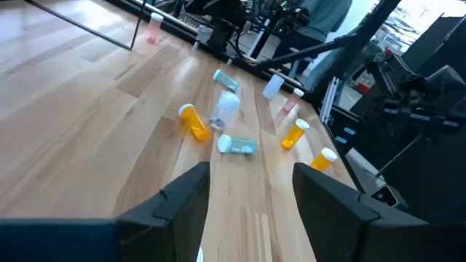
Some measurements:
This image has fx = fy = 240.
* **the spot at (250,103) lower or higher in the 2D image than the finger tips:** Higher.
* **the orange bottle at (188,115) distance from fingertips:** 27.7 cm.
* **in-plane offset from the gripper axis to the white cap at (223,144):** 2.7 cm left / 8.4 cm down.
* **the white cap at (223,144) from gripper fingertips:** 25.2 cm.
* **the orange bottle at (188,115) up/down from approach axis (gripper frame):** 4.5 cm down.
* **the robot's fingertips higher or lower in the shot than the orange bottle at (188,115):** Lower.
